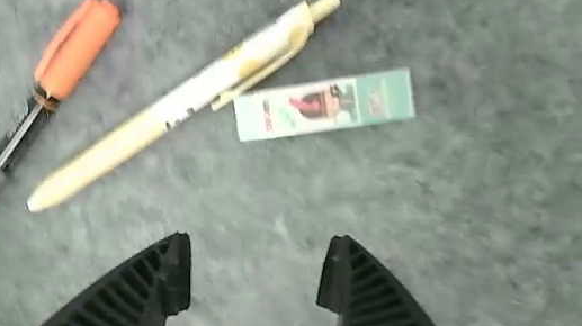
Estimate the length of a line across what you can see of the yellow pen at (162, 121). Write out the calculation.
Actual size ≈ 14.4 cm
Edges: (31, 211), (339, 1)
Size in pixels = √((339 − 31)² + (211 − 1)²) = 373 px
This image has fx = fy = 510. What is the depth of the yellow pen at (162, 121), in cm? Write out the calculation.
Depth = focal length × actual size / size in pixels = 510 × 14.4 / 373 = 19.7 cm
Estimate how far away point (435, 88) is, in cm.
18.0
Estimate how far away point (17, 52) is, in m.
0.211
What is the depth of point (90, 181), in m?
0.202
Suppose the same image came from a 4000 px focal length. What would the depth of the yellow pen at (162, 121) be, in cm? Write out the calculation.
Depth = focal length × actual size / size in pixels = 4000 × 14.4 / 373 = 154.4 cm
